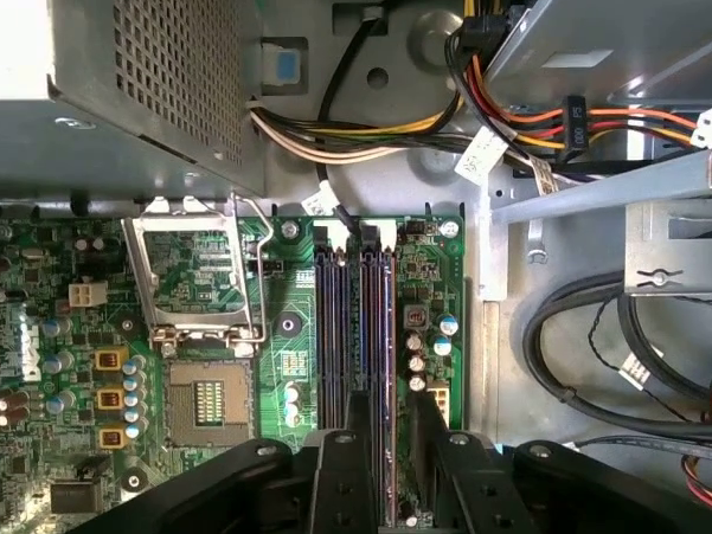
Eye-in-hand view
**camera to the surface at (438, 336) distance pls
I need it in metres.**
0.21 metres.

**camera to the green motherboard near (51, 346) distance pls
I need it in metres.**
0.22 metres.

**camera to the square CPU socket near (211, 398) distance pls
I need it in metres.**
0.22 metres.

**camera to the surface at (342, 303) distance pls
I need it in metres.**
0.21 metres.

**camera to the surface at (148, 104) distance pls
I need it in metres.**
0.10 metres.

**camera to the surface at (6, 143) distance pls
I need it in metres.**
0.10 metres.

